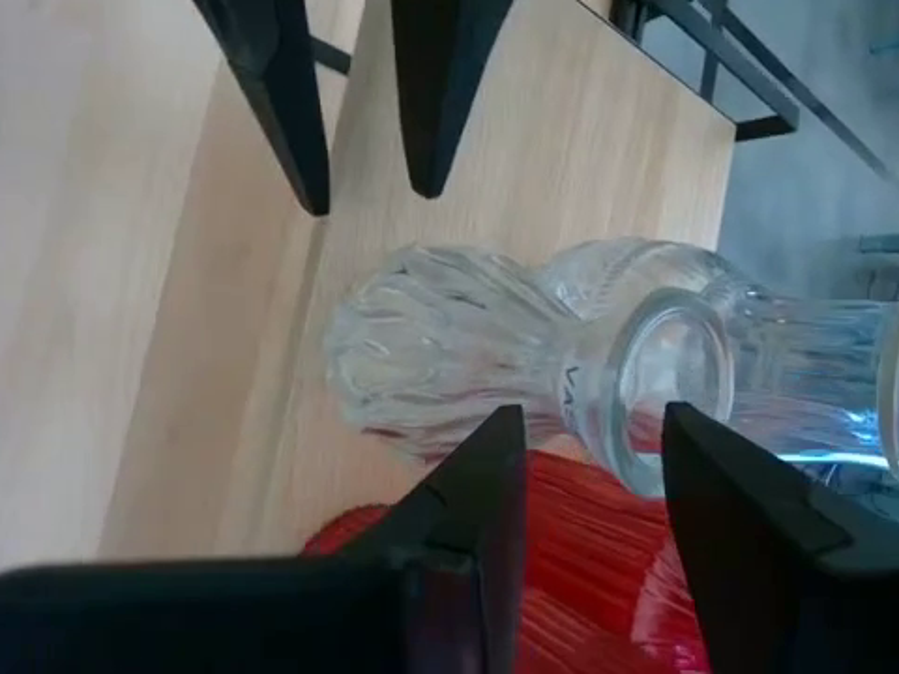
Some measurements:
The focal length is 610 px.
Would the tool's pointing direction hit within 30 millimetres of the vase @ <853, 367>?
Answer: No
The vase @ <853, 367> — how far ahead of the fingertips along the approach axis in mm? Number only.
Answer: 34
